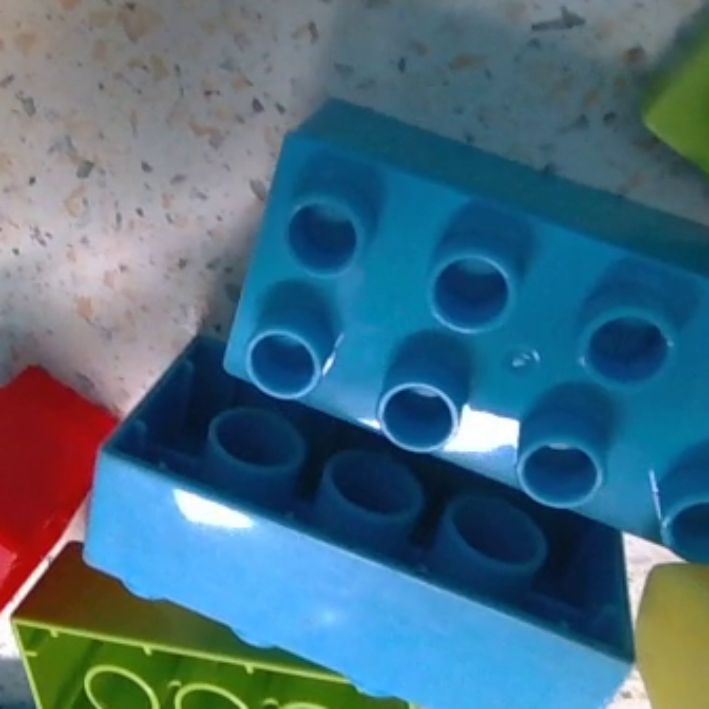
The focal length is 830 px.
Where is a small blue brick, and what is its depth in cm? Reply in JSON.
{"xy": [471, 602], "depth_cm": 9.0}
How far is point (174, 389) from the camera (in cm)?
11.3
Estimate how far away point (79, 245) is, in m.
0.124
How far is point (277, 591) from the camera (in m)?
0.098
